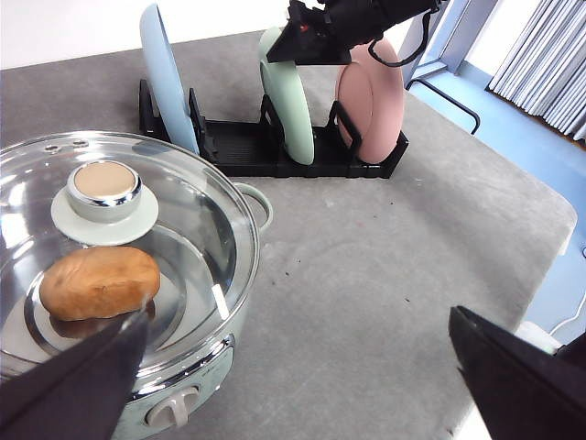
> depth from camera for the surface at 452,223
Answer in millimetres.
700
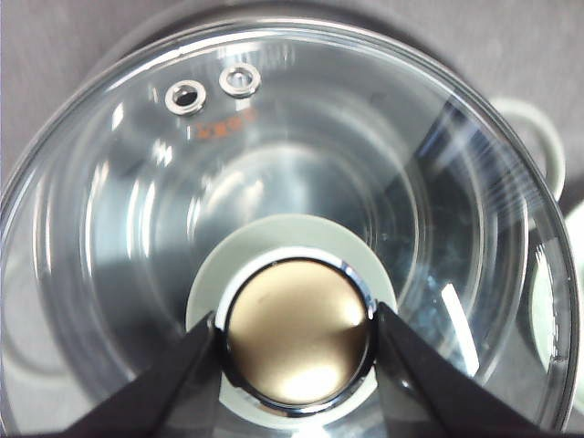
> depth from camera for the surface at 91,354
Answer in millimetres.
210
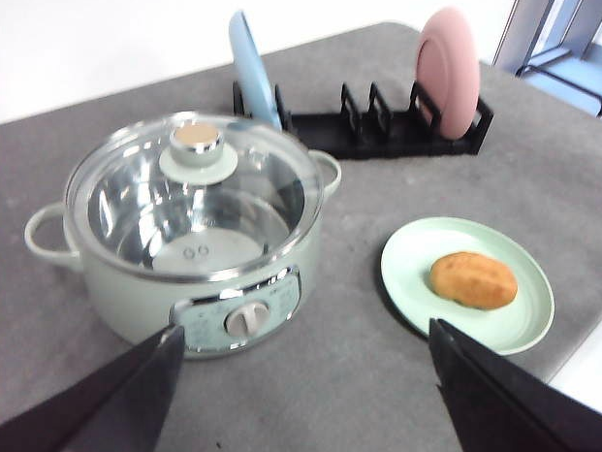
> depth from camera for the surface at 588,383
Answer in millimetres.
459
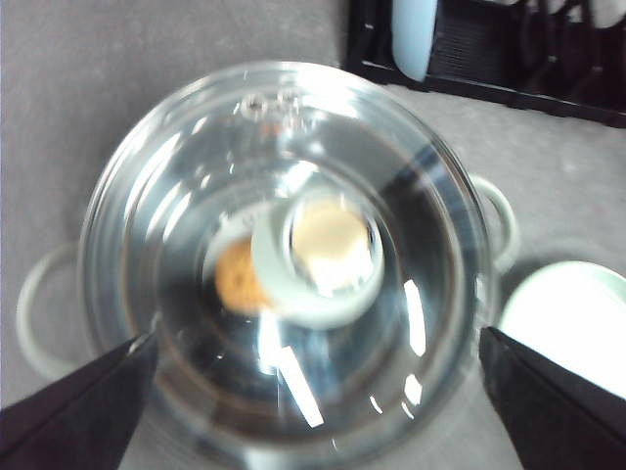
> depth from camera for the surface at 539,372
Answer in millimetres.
89
